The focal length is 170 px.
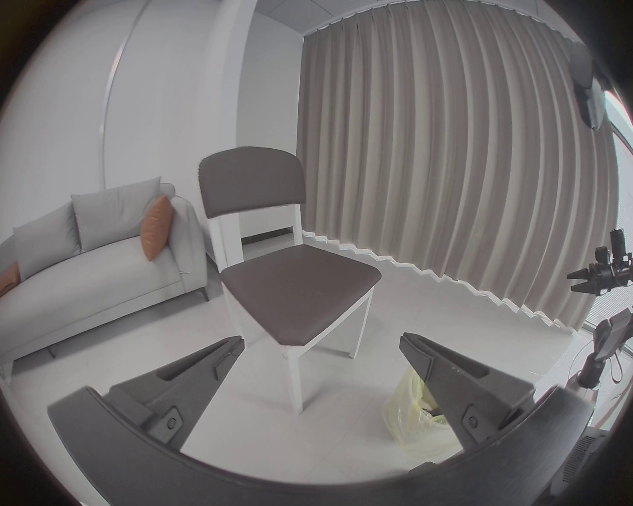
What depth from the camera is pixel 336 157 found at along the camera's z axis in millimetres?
1712

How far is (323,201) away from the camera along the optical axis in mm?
2035

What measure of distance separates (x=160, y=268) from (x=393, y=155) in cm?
186.5

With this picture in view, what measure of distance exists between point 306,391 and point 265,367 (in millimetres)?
188

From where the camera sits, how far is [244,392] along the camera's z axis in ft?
1.577

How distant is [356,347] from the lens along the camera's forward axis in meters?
0.663

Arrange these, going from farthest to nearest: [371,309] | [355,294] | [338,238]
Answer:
[338,238] > [371,309] > [355,294]

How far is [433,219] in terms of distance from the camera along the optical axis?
1.239 meters

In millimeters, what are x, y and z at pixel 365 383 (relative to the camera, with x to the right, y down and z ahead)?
(186, 494, 547)

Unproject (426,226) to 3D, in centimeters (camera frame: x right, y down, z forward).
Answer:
(95.1, -23.9, 132.7)

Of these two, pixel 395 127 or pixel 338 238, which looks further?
pixel 338 238

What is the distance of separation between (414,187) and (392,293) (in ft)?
2.982

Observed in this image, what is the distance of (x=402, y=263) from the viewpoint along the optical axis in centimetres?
155.0

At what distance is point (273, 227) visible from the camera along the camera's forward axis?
2.058m

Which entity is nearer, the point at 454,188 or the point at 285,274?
the point at 285,274

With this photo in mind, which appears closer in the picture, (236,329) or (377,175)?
(236,329)

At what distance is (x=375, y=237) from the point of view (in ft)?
5.634

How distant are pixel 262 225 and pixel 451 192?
191.4cm

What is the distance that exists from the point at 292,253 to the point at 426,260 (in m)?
1.319

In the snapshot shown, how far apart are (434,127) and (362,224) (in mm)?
1137

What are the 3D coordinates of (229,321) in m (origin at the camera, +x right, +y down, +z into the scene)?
(-0.455, 0.350, 0.798)

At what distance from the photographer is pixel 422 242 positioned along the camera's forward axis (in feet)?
4.543

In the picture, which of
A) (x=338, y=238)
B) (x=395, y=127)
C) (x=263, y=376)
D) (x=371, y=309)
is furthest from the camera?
(x=338, y=238)
